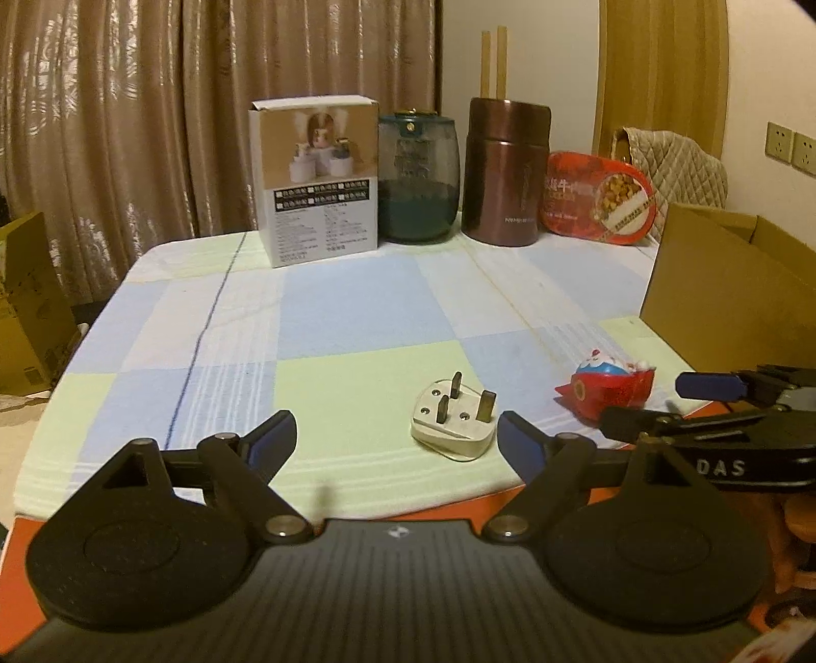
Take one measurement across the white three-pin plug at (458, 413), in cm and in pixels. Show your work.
Actual size ≈ 4.5 cm
Edges: (439, 452), (471, 387)
Apparent size = √((471 − 439)² + (452 − 387)²) = 72 px
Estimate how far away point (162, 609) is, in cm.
3.5
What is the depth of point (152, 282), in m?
0.386
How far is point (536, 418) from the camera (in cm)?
23.8
